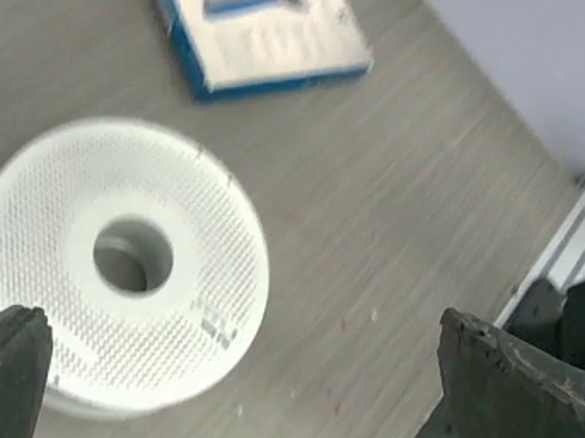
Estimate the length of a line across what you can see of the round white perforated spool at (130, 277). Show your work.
Physical size ≈ 19.9 cm
Endpoints: (19, 152), (220, 379)
Apparent size = √((220 - 19)² + (379 - 152)²) = 303 px
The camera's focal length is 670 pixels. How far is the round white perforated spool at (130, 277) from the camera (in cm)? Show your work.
Distance = focal length · physical size / apparent size = 670 · 19.9 / 303 = 44.0 cm
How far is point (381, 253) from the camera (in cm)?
62.9
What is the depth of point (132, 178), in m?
0.464
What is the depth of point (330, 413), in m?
0.549
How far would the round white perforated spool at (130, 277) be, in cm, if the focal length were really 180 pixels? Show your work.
Distance = focal length · physical size / apparent size = 180 · 19.9 / 303 = 11.8 cm
